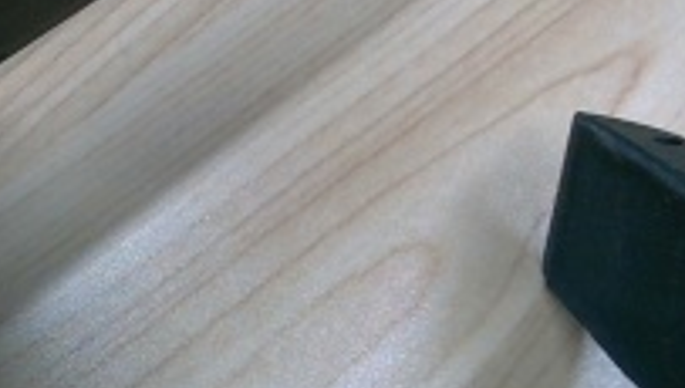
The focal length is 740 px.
[request] Using depth, how far is pixel (592,143) from pixel (35,349)? In inches, please. Roughly is fine. Digits only.
[reply] 3
[request] What's the distance from my viewpoint to pixel (592,143)? In inches, please. Roughly is fine. Digits only.
[reply] 4
[request] How far apart are pixel (35,187) and pixel (342,268) in real space, point to point? In inches, please. Roughly is fine. Digits only.
[reply] 2
[request] the depth at pixel (79,261)? In inches, please. Roughly is fine. Digits only.
[reply] 4
[request] What's the range from the camera to pixel (342,268)? In inches, please. Roughly is fine. Digits only.
[reply] 4
[request] distance camera pixel (35,349)
In inches, please. Roughly is fine. Digits only.
[reply] 4
[request] Distance of pixel (15,325) from the lens? In inches, please. Roughly is fine. Digits only.
[reply] 4
